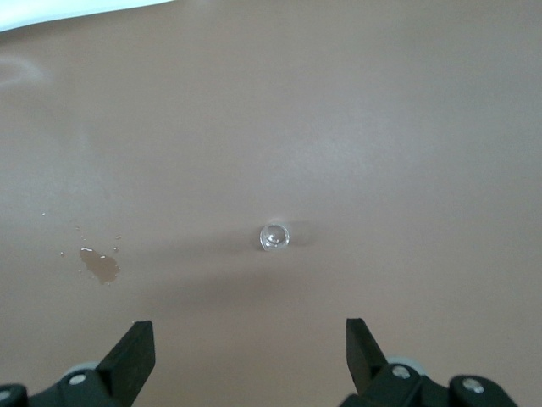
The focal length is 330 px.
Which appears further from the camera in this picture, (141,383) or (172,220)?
(172,220)

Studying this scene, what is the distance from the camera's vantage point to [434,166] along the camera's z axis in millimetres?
606

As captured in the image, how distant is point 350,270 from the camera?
2.057ft

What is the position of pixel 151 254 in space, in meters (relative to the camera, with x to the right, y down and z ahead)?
(-0.242, 0.099, 0.651)

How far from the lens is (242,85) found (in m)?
0.622

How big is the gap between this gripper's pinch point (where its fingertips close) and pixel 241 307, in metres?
0.504

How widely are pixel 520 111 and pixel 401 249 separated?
32.8 centimetres

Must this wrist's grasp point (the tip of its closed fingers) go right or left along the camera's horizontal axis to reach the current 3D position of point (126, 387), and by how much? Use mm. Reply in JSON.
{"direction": "left", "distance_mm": 43}

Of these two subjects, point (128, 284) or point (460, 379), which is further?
point (128, 284)

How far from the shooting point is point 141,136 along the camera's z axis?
640mm

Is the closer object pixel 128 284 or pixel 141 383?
pixel 141 383

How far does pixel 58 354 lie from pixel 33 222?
27.9cm

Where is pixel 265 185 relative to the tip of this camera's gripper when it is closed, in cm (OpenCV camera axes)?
(-0.3, -9.7, 46.6)

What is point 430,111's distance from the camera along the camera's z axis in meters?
0.601

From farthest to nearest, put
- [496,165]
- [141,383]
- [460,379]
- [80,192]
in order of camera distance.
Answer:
[80,192] → [496,165] → [141,383] → [460,379]

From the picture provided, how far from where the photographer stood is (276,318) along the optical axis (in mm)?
642

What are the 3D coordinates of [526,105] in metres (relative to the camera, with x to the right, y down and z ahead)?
(0.459, -0.180, 0.588)

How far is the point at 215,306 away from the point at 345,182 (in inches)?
13.81

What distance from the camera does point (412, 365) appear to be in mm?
626

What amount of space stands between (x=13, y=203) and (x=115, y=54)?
0.367 metres

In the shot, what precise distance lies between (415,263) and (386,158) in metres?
0.206

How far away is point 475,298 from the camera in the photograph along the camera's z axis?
614 mm

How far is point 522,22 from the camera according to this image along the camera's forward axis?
0.581 metres

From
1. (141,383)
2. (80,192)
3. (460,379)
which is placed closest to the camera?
(460,379)

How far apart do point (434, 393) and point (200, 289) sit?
0.588 metres

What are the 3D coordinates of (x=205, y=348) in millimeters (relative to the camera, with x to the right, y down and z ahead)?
(-135, 286, 654)

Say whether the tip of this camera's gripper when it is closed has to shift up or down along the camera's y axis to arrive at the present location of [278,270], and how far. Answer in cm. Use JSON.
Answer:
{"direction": "down", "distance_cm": 6.6}
